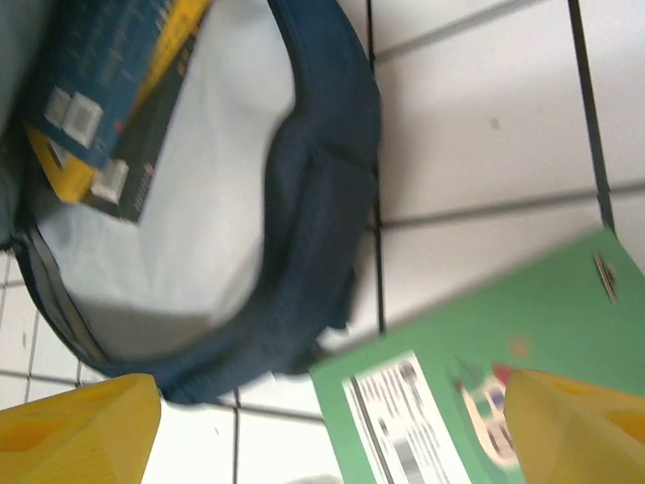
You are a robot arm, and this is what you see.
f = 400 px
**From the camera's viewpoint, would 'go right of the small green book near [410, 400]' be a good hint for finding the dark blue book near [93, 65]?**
no

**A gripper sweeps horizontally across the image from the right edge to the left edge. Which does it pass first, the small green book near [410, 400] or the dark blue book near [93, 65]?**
the small green book

